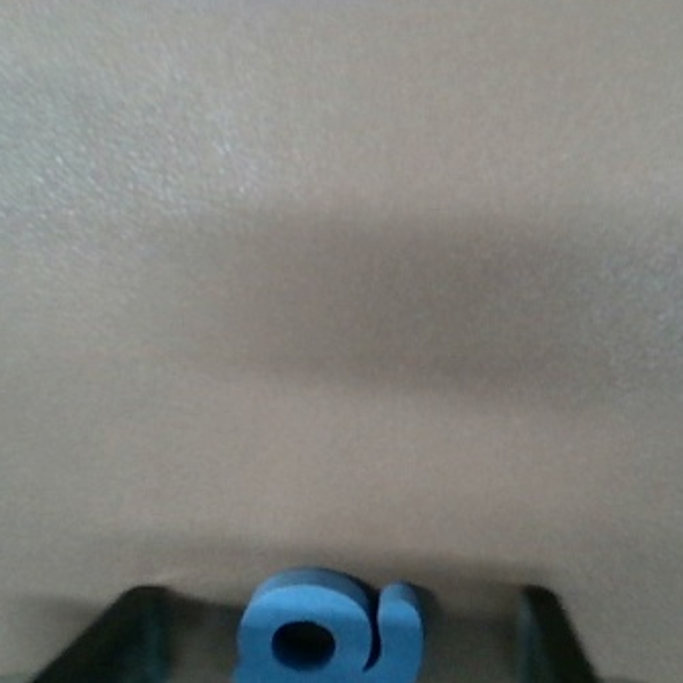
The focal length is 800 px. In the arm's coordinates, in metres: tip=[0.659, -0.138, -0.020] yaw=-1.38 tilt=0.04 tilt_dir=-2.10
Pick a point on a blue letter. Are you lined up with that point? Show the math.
Blue letter: pixel (328, 641)
Going straight down, the gripper lands at: (339, 639)
Gap right in the image ~ -0.002 m
Gap up in the image ~ 0.007 m
Image right, in the arm's axes = (cos(yaw), sin(yaw)) = (cos(-1.38), sin(-1.38)) = (0.190, -0.982)
Image up, in the arm's axes = (-sin(yaw), cos(yaw)) = (0.982, 0.190)
Move = gap right * image right + gap up * image up = -0.002 * (0.190, -0.982) + 0.007 * (0.982, 0.190) = (0.006, 0.003) m
New position = tip + move = (0.659, -0.138) + (0.006, 0.003) = (0.665, -0.135) m
Length of the move = sqrt(0.006**2 + 0.003**2) = 0.007 m
Lined up (within 0.02 m)? 0.007 < 0.02, so yes
